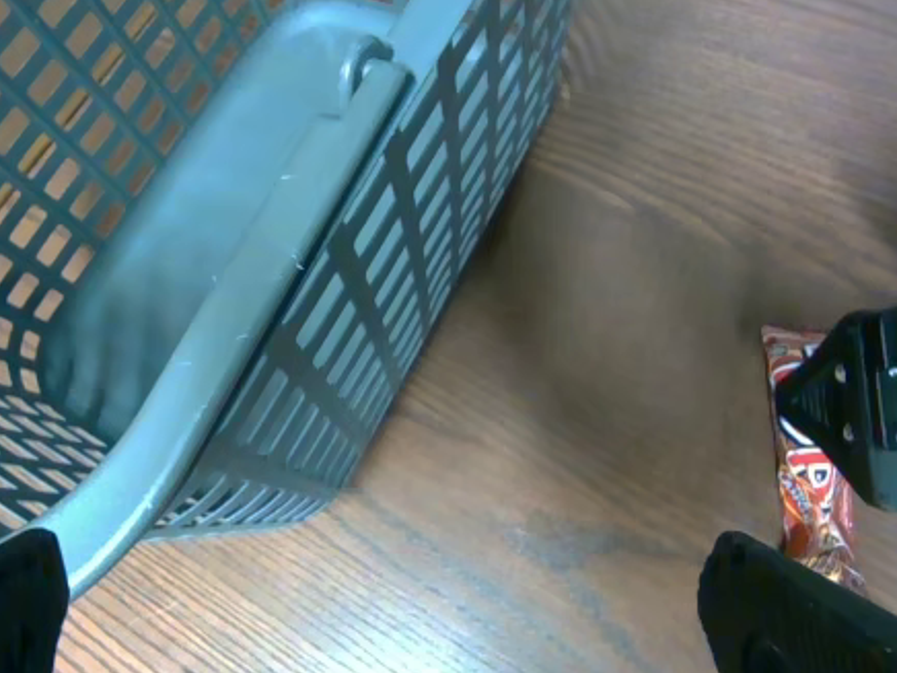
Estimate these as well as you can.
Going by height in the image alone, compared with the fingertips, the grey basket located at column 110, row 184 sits higher.
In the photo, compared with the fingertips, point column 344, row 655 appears lower.
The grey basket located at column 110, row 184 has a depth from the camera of 17in.
